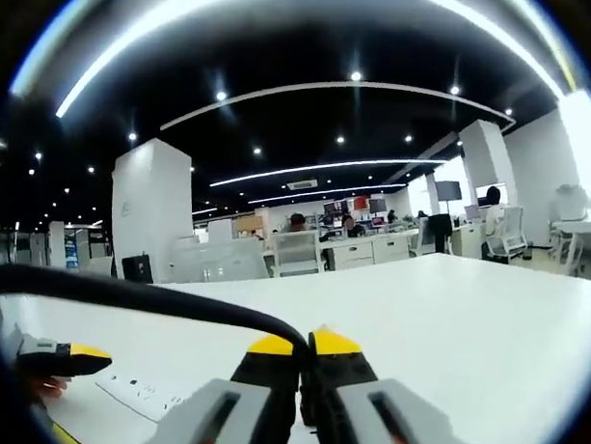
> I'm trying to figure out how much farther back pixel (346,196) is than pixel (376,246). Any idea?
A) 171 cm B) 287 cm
B
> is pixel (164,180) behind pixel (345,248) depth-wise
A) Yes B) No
A
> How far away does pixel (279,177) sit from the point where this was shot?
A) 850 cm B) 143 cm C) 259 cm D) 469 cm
D
